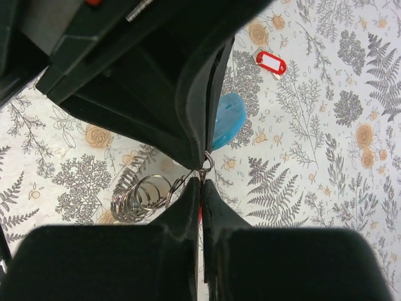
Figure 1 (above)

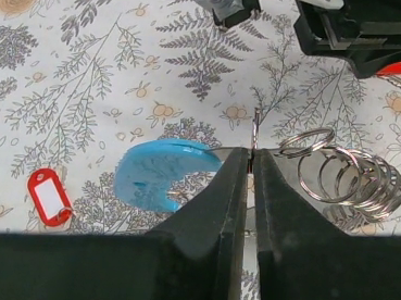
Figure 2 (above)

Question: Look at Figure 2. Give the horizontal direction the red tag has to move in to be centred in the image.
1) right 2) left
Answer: 1)

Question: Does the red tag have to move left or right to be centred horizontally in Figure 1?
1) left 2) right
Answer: 1)

